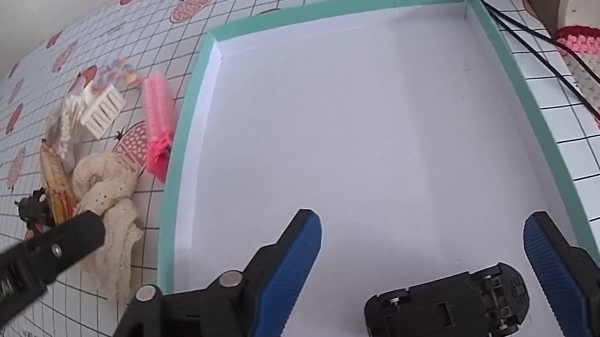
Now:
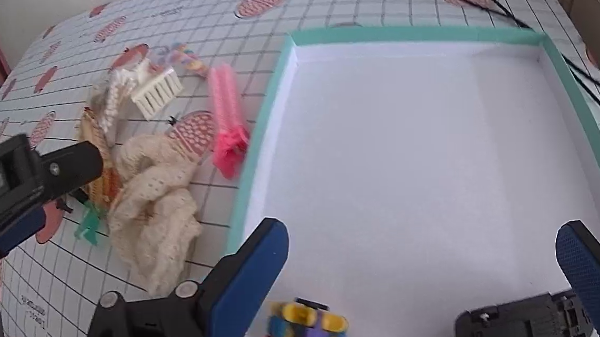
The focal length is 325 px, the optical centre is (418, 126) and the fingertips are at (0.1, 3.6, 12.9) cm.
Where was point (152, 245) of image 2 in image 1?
[103, 256]
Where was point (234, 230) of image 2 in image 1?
[162, 231]
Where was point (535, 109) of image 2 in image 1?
[459, 69]
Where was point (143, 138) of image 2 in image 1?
[92, 157]
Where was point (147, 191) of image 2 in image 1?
[94, 206]
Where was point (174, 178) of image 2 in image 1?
[117, 190]
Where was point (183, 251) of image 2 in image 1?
[128, 256]
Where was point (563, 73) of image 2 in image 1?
[489, 27]
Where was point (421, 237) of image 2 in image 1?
[336, 220]
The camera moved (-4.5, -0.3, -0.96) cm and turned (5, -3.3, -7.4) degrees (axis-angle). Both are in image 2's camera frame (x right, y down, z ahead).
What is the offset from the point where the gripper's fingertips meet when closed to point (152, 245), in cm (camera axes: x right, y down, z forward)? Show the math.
Same point in image 1: (103, 256)
Lens distortion: too large to triangulate
Estimated depth ≈ 13.0 cm
Right of the camera ≈ -15.3 cm
Down from the camera ≈ 6.8 cm
From the fingertips = (right, down, depth) - fingertips = (-15.3, 6.8, 13.0) - (0.1, 3.6, 12.9) = (-15.4, 3.2, 0.1) cm
If I closed now, would that point be between the fingertips? no
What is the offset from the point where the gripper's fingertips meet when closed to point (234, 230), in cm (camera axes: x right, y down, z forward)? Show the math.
Same point in image 1: (162, 231)
Lens distortion: too large to triangulate
Estimated depth ≈ 14.8 cm
Right of the camera ≈ -9.9 cm
Down from the camera ≈ 5.6 cm
From the fingertips = (right, down, depth) - fingertips = (-9.9, 5.6, 14.8) - (0.1, 3.6, 12.9) = (-10.0, 2.0, 1.9) cm
If I closed now, would that point be between the fingertips? no
